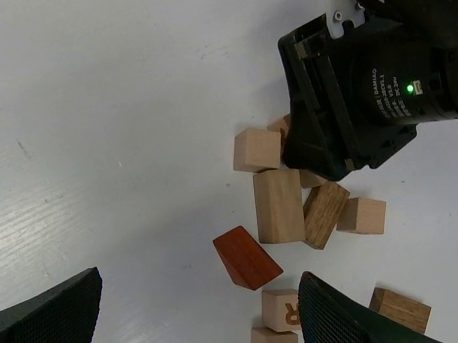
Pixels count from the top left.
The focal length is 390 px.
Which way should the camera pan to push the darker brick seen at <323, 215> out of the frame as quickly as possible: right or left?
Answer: left
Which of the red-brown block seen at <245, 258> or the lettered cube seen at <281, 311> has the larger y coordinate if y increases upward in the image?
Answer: the red-brown block
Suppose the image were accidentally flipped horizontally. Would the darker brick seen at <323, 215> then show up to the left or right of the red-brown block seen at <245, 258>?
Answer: left
